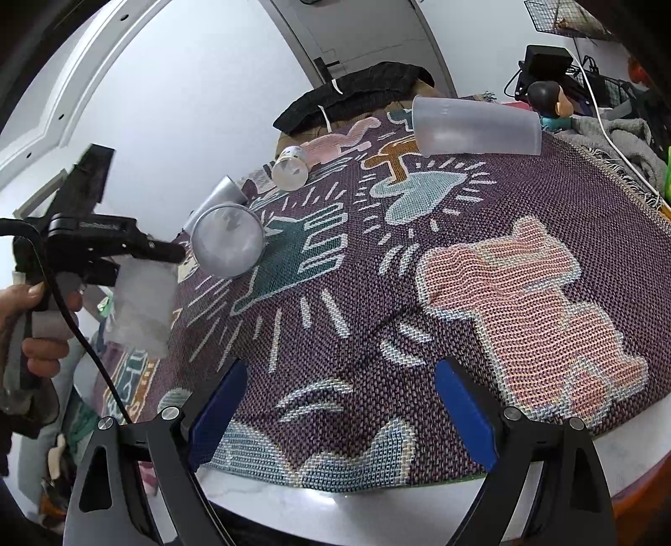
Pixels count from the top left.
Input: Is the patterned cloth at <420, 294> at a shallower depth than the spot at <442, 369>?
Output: no
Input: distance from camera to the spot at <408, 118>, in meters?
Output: 0.430 meters
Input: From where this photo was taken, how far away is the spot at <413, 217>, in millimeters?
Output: 219 millimeters
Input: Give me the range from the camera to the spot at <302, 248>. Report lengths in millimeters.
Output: 266 millimeters
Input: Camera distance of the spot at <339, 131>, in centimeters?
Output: 48.5 centimeters
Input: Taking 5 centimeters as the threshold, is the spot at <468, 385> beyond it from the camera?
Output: yes
